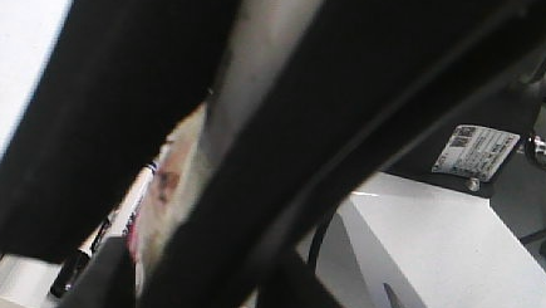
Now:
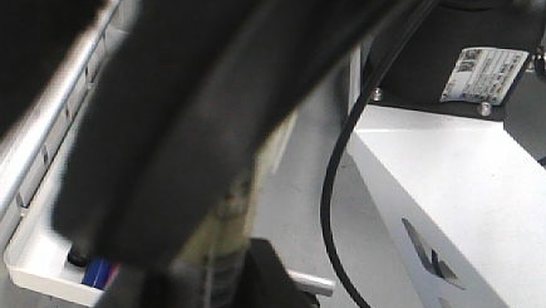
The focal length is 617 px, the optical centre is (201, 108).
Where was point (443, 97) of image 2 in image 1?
[434, 168]
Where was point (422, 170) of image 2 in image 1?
[407, 238]
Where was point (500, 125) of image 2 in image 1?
[486, 201]
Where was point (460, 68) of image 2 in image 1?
[453, 143]
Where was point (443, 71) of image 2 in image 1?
[437, 143]
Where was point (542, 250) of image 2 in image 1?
out of view
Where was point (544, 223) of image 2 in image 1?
[520, 302]
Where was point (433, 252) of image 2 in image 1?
out of view
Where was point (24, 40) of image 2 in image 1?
moved
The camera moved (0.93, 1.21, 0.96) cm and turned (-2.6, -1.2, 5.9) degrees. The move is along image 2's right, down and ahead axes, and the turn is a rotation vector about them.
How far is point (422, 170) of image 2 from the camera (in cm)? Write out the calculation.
Same point in image 1: (407, 238)
Lens distortion: small
Corrected for the turn = (407, 238) rotated by (2.6, 1.2, -5.9) degrees = (431, 187)
Shift in y = 187 - 170 = 17 px
Pixels from centre = 187 - 108 = 79 px
Depth = (focal length · move down - pixels from centre · move ahead) / shift = (617 · 1.21 - 79 · 0.96) / 17 = (746.57 - 75.84) / 17 = 670.73 / 17 = 39.5 cm
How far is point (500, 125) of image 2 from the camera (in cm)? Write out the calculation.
Same point in image 1: (486, 201)
Lens distortion: small
Corrected for the turn = (486, 201) rotated by (2.6, 1.2, -5.9) degrees = (507, 143)
Shift in y = 143 - 125 = 18 px
Pixels from centre = 143 - 108 = 35 px
Depth = (focal length · move down - pixels from centre · move ahead) / shift = (617 · 1.21 - 35 · 0.96) / 18 = (746.57 - 33.6) / 18 = 712.97 / 18 = 39.6 cm
